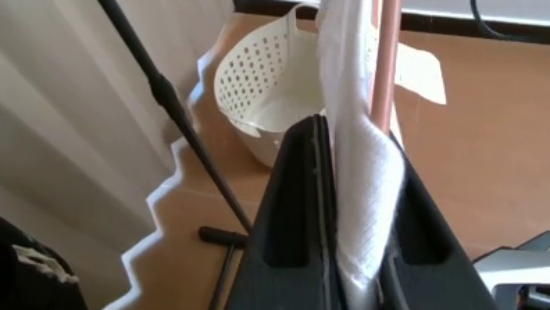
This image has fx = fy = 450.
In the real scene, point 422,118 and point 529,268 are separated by 2.0 feet, point to point.
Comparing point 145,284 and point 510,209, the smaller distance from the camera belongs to point 510,209.
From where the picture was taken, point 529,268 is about 3.2 feet away.
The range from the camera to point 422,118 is 4.8 feet.
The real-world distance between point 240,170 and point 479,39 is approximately 3.2 feet.
